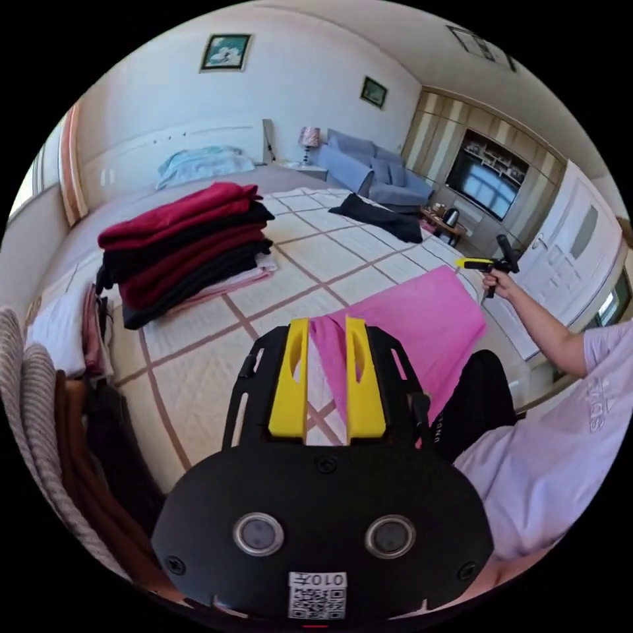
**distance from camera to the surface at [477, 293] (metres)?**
0.536 m

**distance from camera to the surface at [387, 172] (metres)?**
2.143 m

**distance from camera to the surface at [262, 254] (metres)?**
0.362 m

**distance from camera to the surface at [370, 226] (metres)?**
0.654 m

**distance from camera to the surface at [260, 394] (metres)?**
0.073 m

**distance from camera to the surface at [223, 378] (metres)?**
0.232 m

